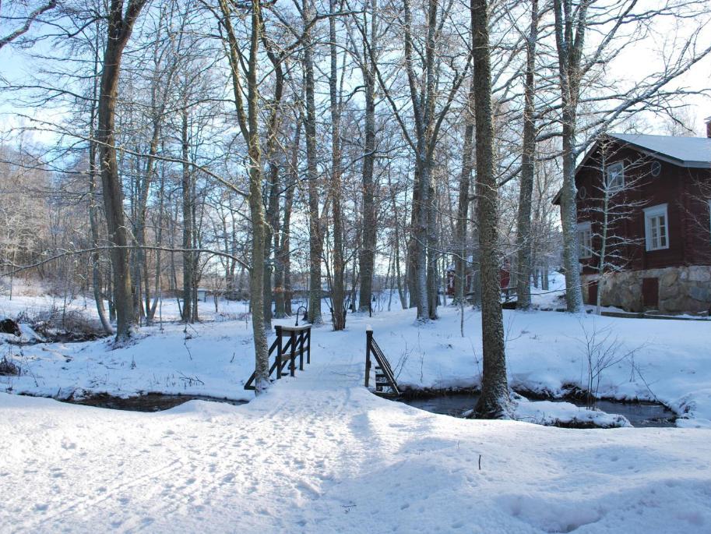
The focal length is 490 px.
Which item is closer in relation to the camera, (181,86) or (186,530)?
(186,530)

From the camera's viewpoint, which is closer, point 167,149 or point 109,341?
point 109,341

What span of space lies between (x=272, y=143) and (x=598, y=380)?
805 centimetres

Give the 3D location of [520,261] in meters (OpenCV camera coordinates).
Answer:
(5.55, -0.18, 16.47)

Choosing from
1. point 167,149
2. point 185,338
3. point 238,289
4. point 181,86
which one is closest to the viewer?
point 181,86

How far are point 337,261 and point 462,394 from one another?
21.3 ft

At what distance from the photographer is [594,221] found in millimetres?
23008

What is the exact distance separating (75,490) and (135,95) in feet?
49.9

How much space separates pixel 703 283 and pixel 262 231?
17.3 metres

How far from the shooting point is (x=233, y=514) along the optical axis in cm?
325

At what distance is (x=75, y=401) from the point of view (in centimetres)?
942

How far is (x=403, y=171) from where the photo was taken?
2370cm

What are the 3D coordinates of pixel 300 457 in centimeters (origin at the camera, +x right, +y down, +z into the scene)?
(-51, 176, 455)

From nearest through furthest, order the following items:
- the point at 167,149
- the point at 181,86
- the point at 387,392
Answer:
the point at 181,86 → the point at 387,392 → the point at 167,149

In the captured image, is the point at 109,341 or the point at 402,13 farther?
the point at 109,341

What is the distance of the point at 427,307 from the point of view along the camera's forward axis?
54.3ft

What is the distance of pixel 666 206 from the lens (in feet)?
62.4

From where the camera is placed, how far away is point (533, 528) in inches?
108

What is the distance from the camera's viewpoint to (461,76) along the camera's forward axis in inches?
536

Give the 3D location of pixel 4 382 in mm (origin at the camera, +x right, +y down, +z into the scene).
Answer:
(-6636, 2180, 9375)

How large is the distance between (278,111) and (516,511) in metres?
7.42

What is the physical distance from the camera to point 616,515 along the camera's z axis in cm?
261

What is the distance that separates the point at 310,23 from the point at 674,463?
758cm
